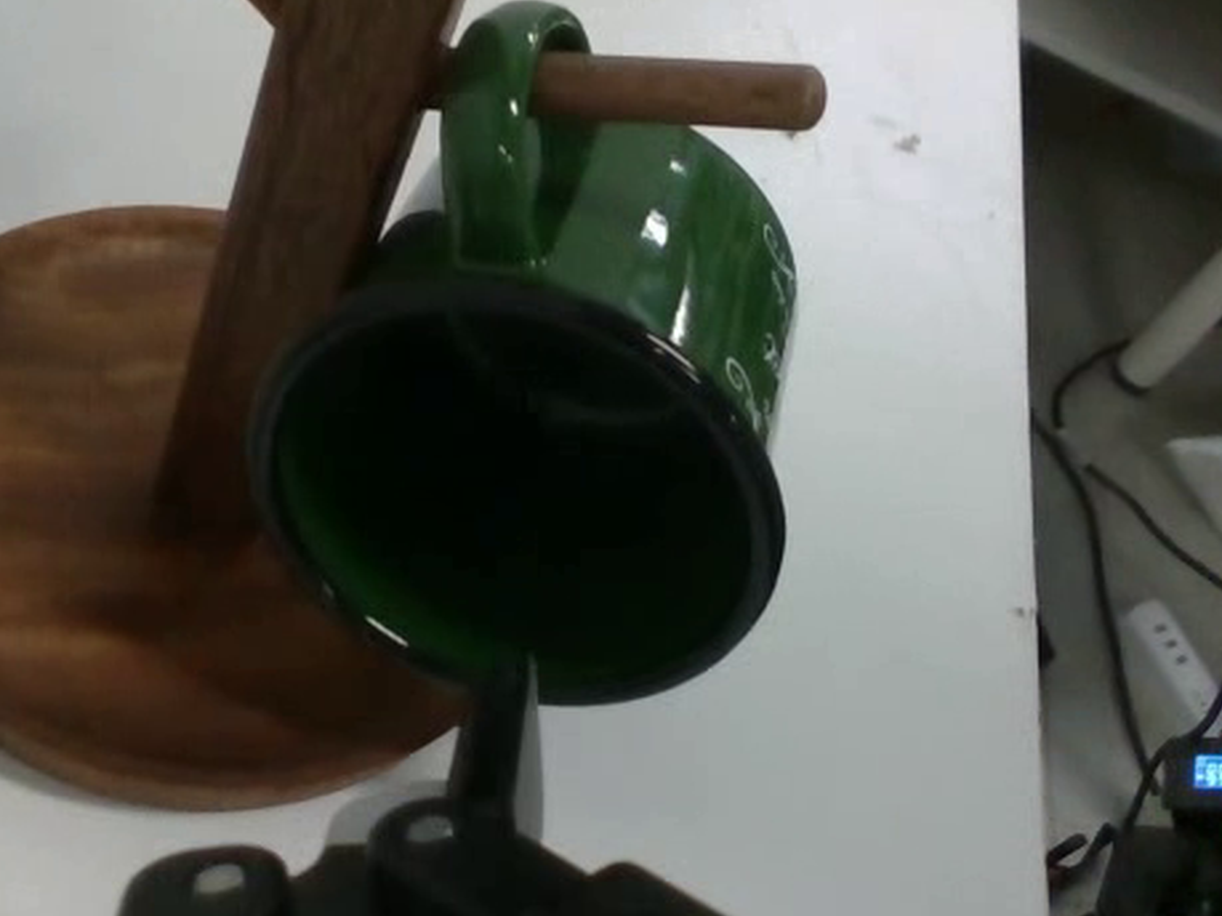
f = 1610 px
Input: Looking at this picture, how long is the peg in cm?
Output: ~4.5cm
Input: quick check: the peg or the green mug closer to cam?
Output: the peg
